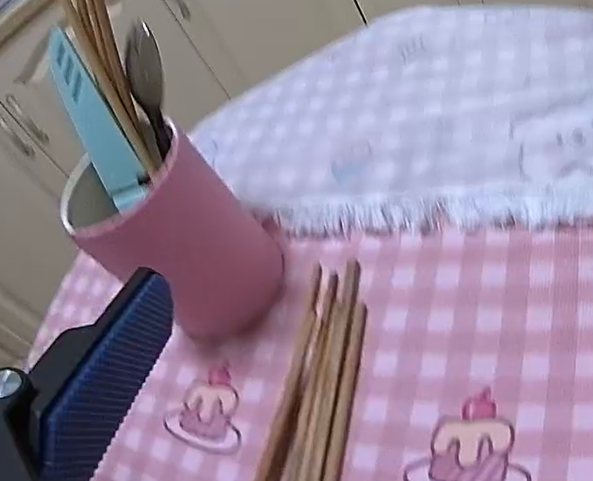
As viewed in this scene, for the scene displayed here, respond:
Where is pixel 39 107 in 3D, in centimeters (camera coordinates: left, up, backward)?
(56.8, 25.3, -105.9)

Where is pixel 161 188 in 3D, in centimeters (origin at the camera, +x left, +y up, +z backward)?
(6.3, 2.2, -24.3)

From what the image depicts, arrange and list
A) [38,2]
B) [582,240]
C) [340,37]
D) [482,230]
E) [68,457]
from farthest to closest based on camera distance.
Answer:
[340,37], [38,2], [482,230], [582,240], [68,457]

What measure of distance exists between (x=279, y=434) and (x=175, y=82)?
1.084 m

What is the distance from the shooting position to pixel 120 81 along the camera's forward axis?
274 millimetres

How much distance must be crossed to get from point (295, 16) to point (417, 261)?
114.4cm

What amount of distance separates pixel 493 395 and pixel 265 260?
14.6 cm

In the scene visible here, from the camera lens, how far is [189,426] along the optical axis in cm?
29.3

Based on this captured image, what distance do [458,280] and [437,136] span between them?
4.04 inches

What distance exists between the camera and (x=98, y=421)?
0.296ft

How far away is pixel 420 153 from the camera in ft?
1.047

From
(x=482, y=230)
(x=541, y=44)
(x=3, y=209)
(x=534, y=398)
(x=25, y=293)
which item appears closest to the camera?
(x=534, y=398)

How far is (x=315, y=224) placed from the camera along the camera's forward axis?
323mm

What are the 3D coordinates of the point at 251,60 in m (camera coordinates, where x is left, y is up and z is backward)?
(0.116, 0.435, -1.274)

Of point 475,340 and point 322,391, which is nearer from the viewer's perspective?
point 475,340

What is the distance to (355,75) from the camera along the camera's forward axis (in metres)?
0.395

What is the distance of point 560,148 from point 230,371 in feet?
0.730

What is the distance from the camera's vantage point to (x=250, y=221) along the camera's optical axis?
12.07 inches

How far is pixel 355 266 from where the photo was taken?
0.295 metres

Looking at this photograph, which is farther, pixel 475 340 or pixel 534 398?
pixel 475 340

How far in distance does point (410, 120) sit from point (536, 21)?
120 millimetres

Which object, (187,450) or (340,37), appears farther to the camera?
(340,37)

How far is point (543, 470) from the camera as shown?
7.62 inches
